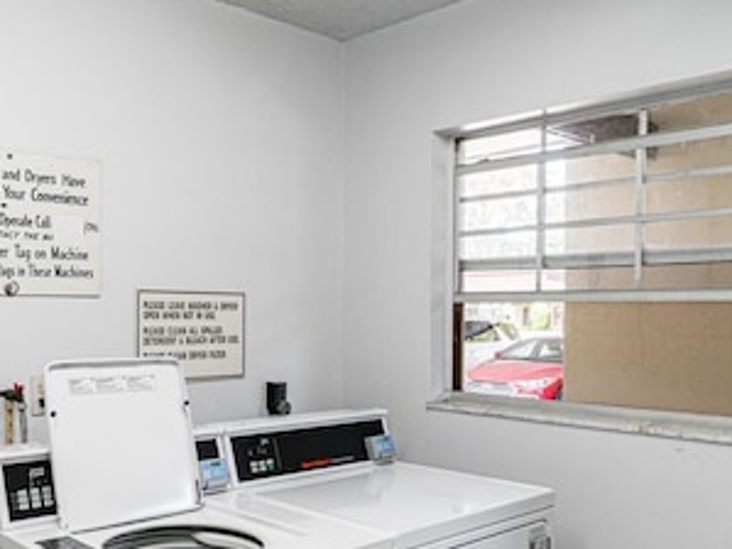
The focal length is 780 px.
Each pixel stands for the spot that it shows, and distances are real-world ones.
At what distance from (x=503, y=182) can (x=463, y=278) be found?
37 cm

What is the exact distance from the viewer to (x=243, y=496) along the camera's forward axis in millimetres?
2168

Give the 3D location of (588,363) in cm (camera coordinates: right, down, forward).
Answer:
(70, 30, 268)

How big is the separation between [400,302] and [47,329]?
4.33ft

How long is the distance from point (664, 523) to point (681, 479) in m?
0.14

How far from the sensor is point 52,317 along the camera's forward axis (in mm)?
2232

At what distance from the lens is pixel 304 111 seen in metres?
3.08

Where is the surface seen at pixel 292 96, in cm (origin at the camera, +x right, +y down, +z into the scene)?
(-30, -67, 304)

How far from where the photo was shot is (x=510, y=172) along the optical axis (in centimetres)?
290

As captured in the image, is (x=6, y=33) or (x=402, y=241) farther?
(x=402, y=241)

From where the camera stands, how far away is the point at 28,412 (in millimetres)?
2143

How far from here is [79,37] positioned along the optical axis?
2.35 metres

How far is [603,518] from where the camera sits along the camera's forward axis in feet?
8.10

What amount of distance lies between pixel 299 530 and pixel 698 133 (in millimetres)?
1636

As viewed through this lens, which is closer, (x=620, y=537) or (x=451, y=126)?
(x=620, y=537)

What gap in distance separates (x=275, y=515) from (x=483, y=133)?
162cm

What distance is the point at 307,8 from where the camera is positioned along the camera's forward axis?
9.47 feet

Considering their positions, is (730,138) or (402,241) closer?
(730,138)

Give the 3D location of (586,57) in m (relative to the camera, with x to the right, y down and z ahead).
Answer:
(0.65, -0.65, 2.59)

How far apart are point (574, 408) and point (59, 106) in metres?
1.88

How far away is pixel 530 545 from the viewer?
2202 mm
